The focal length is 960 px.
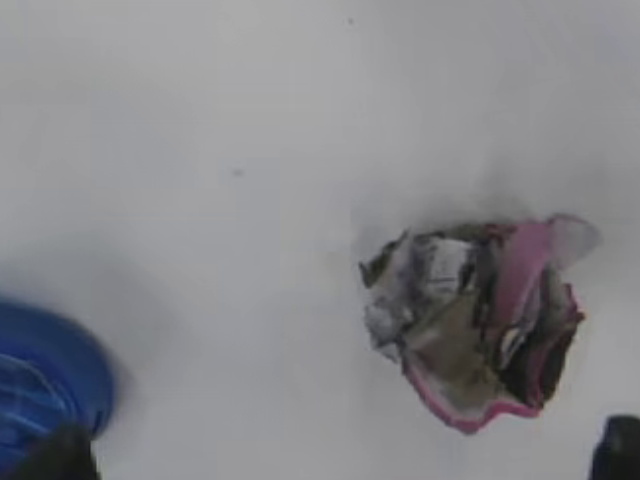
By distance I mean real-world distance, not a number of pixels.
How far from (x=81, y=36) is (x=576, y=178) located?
101mm

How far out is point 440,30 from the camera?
0.607ft

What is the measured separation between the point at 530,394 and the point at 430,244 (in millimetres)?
34

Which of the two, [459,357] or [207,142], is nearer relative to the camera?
[459,357]

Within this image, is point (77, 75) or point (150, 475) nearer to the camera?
point (77, 75)

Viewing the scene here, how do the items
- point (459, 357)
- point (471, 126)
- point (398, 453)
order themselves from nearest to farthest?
point (459, 357) → point (471, 126) → point (398, 453)

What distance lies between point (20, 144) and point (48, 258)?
0.96 inches

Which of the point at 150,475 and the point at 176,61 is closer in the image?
the point at 176,61

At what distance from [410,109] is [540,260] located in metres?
0.040

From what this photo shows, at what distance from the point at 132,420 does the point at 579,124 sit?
4.49 inches

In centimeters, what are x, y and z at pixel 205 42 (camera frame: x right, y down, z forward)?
(-2.2, -3.9, 19.0)

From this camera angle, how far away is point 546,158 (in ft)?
0.620

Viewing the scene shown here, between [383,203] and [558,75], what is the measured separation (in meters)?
0.042

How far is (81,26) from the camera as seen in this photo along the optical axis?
0.192 meters

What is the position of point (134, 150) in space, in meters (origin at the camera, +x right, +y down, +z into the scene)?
(-0.038, -0.018, 0.198)

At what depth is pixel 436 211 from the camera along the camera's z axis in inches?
7.65

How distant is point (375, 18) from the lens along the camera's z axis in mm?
186

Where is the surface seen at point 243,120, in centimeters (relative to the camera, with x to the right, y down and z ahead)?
(-1.5, -2.4, 19.4)

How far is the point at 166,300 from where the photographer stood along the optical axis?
0.206m

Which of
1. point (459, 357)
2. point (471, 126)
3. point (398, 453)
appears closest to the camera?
point (459, 357)

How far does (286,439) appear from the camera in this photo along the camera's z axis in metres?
0.212

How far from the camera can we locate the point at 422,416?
0.677 ft

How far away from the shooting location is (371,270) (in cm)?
18.2
